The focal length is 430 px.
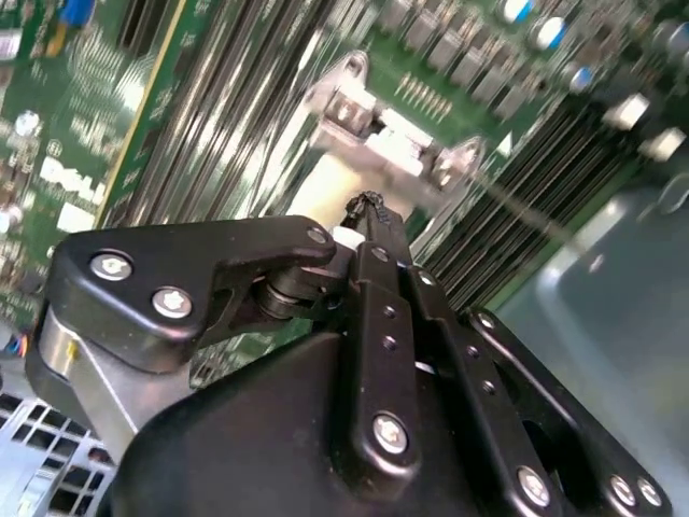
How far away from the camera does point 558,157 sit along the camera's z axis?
0.166m

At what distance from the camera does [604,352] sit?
0.154m

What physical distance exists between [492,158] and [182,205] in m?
0.127

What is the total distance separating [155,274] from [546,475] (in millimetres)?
75

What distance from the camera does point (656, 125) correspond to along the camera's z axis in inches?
5.83

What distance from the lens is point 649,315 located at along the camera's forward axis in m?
0.147

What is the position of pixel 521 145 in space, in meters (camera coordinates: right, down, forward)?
(0.070, -0.043, 0.167)

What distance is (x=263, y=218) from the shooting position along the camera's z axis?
0.111m

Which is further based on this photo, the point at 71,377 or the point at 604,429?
the point at 604,429

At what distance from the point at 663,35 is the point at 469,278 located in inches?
4.45

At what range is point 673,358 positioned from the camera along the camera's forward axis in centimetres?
13.3

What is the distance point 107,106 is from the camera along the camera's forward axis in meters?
0.159

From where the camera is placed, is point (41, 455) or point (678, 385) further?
point (41, 455)

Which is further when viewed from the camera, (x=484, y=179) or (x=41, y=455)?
(x=41, y=455)

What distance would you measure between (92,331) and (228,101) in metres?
0.110

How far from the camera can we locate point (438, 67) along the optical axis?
14.7 cm

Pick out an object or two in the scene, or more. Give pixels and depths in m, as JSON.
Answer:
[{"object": "pale cpu", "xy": [324, 183], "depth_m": 0.167}]

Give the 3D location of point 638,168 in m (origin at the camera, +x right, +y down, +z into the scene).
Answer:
(0.119, -0.035, 0.170)
